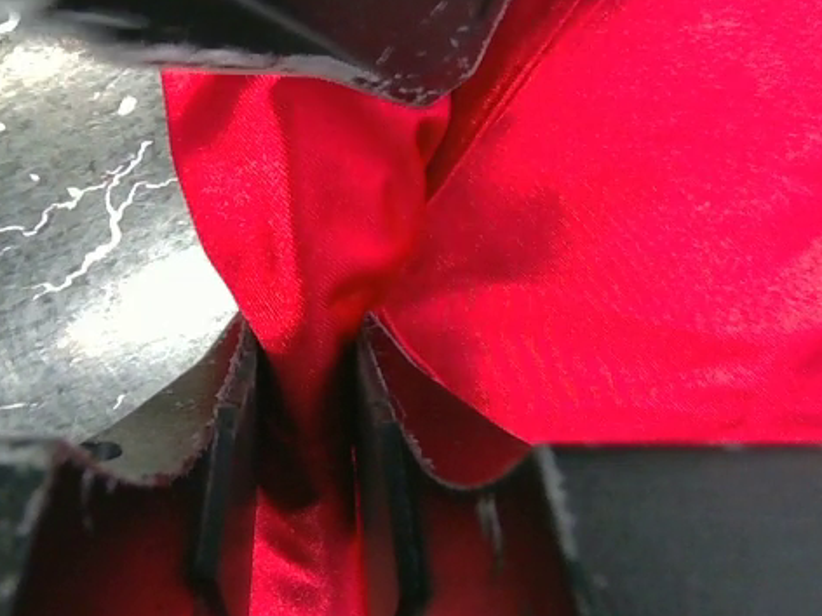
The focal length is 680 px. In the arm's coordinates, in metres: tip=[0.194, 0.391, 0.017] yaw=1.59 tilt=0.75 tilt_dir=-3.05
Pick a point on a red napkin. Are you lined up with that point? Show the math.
Red napkin: pixel (612, 241)
Going straight down, the gripper lands at: (307, 324)
Gap right in the picture ≈ 0.066 m
Gap up in the picture ≈ 0.018 m
Picture right, in the arm's axes = (cos(yaw), sin(yaw)) = (cos(1.59), sin(1.59)) = (-0.019, 1.000)
Picture up, in the arm's axes = (-sin(yaw), cos(yaw)) = (-1.000, -0.019)
Move = gap right × picture right + gap up × picture up = 0.066 × (-0.019, 1.000) + 0.018 × (-1.000, -0.019) = (-0.019, 0.066) m
New position = tip + move = (0.194, 0.391) + (-0.019, 0.066) = (0.175, 0.457) m
Length of the move = √((-0.019)² + 0.066²) = 0.069 m
Lined up (within 0.02 m)? 0.069 ≥ 0.02, so no
